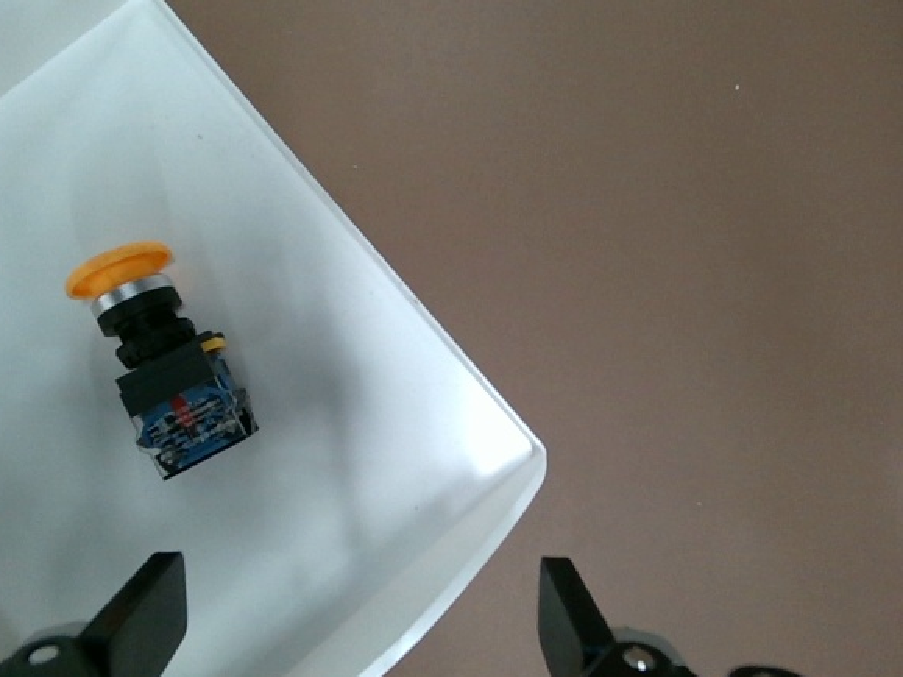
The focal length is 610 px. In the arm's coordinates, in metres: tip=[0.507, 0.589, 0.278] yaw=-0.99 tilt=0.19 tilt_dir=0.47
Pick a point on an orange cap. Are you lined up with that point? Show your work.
Orange cap: pixel (131, 262)
Where the gripper would land: (375, 518)
Offset right in the image: about -0.084 m
Offset up in the image: about 0.096 m
Image right, in the arm's axes = (cos(yaw), sin(yaw)) = (cos(-0.99), sin(-0.99)) = (0.549, -0.836)
Image up, in the arm's axes = (-sin(yaw), cos(yaw)) = (0.836, 0.549)
Move = offset right * image right + offset up * image up = -0.084 * (0.549, -0.836) + 0.096 * (0.836, 0.549) = (0.034, 0.123) m
Target = tip + move = (0.507, 0.589) + (0.034, 0.123) = (0.541, 0.712) m
Distance to move = sqrt(0.034^2 + 0.123^2) = 0.128 m
Lined up (within 0.02 m)? 0.128 >= 0.02, so no
